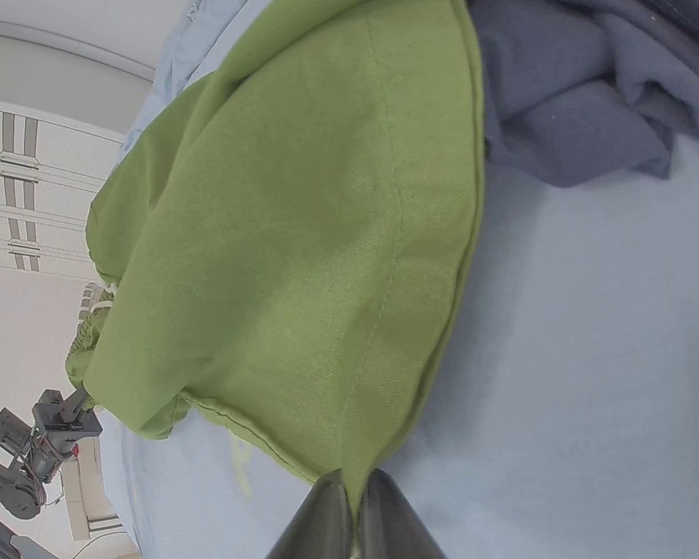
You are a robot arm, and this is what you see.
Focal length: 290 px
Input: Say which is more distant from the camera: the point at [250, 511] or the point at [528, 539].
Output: The point at [250, 511].
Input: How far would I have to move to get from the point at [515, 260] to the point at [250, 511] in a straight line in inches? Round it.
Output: 7 inches.
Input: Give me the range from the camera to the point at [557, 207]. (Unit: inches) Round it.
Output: 3 inches.
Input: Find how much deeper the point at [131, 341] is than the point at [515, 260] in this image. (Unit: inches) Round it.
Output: 2 inches.
